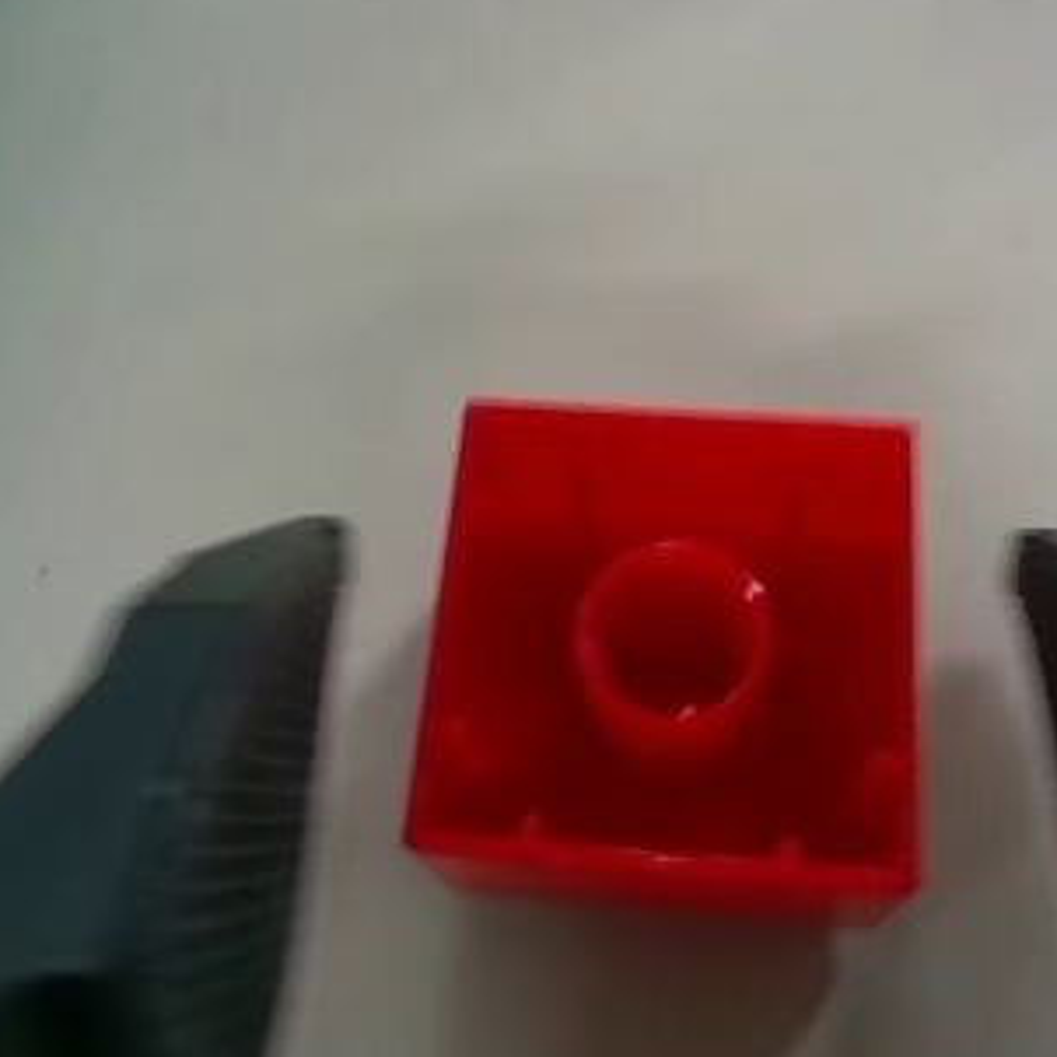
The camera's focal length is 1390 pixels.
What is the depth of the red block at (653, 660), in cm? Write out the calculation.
Physical size ~ 3.4 cm
Edges: (433, 648), (916, 675)
Size in pixels = sqrt((916 - 433)**2 + (675 - 648)**2) = 484 px
Depth = focal length * physical size / size in pixels = 1390 * 3.4 / 484 = 9.8 cm
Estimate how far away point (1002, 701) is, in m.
0.10
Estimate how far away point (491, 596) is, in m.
0.11
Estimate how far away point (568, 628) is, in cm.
10.6
